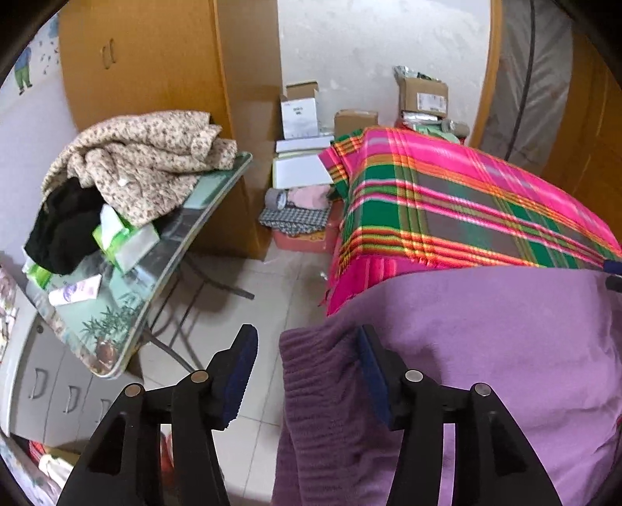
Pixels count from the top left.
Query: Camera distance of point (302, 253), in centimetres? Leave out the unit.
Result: 110.5
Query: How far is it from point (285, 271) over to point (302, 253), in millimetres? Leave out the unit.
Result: 123
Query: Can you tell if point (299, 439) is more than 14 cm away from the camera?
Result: No
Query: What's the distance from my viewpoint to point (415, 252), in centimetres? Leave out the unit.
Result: 17.0
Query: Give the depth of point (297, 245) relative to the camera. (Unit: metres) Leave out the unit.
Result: 1.074
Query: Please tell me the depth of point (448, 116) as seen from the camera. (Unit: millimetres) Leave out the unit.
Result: 828
